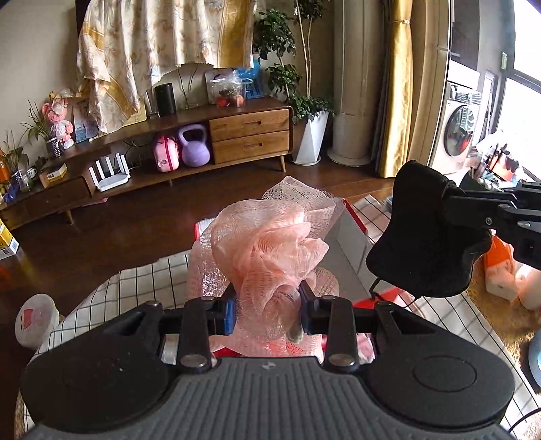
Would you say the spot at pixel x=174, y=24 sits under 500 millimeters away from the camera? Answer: nope
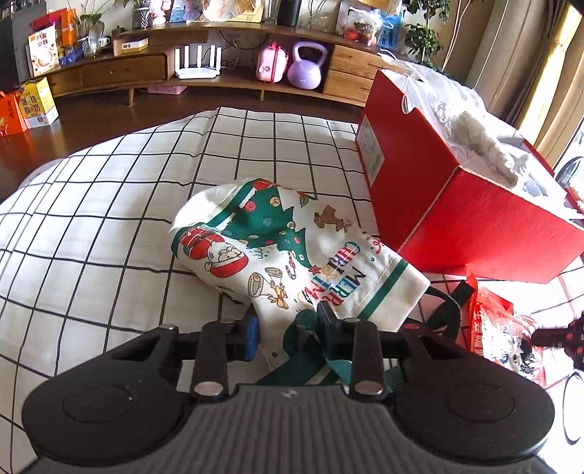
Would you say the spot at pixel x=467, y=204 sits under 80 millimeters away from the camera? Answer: nope
